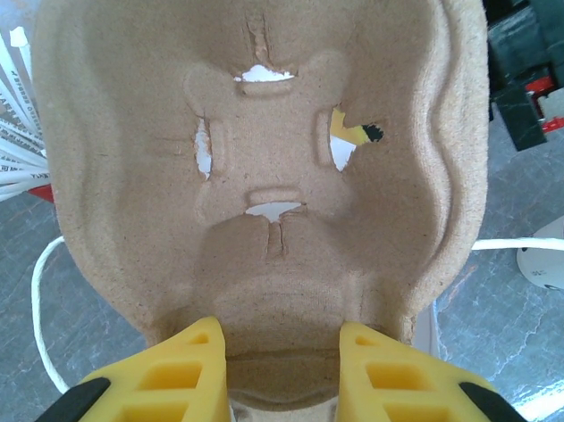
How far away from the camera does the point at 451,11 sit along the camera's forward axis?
0.069 m

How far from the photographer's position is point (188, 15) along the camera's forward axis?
0.089 m

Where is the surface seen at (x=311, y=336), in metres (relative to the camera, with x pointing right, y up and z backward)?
(0.007, -0.031, -0.086)

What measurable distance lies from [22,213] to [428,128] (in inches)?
21.85

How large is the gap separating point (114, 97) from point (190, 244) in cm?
4.4

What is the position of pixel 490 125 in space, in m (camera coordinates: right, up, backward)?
(0.267, 0.110, -0.451)

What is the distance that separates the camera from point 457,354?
14.74 inches

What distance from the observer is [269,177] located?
0.113 metres

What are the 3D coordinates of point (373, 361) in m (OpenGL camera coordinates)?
(0.018, -0.031, -0.071)

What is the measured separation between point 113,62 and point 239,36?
0.107 ft

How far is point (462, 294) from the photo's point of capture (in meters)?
0.392

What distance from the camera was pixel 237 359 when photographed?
0.086m

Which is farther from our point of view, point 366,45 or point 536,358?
point 536,358

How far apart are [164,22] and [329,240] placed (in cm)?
7.1

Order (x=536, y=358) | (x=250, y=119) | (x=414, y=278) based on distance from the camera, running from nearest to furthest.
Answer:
(x=414, y=278) → (x=250, y=119) → (x=536, y=358)

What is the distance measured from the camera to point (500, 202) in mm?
420

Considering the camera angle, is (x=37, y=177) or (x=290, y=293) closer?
(x=290, y=293)

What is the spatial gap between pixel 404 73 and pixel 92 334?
0.458m

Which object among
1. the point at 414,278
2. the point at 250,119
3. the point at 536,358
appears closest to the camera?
the point at 414,278

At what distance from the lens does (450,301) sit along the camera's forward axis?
1.284 feet

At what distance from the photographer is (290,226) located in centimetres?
10.0

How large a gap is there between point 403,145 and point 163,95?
6.7 cm

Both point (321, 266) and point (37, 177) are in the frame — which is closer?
point (321, 266)
